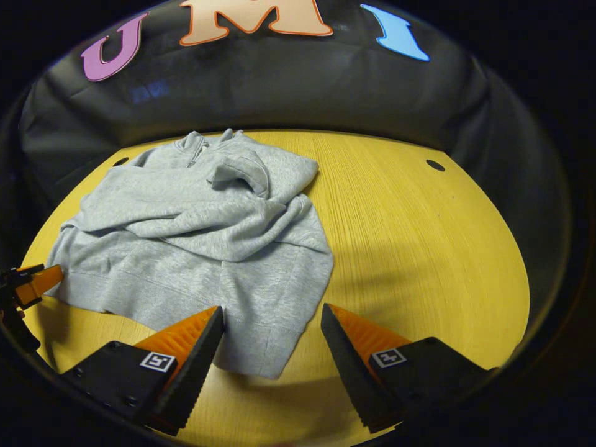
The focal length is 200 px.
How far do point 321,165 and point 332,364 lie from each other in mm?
340

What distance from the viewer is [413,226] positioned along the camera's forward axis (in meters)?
0.248

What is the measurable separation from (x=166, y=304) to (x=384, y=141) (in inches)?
23.83

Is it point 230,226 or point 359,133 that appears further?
point 359,133

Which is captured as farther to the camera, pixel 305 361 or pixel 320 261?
pixel 320 261

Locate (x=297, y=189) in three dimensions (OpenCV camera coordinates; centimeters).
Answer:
(0.0, -4.9, 25.3)

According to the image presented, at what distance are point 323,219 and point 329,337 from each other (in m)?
0.162

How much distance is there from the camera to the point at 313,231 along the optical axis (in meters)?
0.219

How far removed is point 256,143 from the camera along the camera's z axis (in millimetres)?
350

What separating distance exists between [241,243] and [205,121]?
472 mm

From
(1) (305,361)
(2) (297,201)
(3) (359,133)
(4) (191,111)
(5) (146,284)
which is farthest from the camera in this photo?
(3) (359,133)

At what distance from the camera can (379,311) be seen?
0.539ft

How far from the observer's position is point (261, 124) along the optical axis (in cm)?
46.9

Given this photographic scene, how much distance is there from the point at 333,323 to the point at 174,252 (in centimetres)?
17.2

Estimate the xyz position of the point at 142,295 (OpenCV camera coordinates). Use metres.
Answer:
(-0.151, 0.082, 0.139)

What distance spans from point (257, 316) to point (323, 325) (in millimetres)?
55

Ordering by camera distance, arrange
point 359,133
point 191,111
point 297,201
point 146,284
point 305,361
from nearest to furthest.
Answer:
point 305,361
point 146,284
point 297,201
point 191,111
point 359,133

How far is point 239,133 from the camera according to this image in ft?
1.251

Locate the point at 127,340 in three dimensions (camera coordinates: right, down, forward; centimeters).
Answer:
(-16.1, 13.2, 10.6)

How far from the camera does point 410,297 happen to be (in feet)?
0.569

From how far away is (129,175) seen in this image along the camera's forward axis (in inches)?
9.86

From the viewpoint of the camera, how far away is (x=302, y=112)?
0.442m

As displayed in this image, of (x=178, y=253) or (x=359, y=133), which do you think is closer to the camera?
(x=178, y=253)
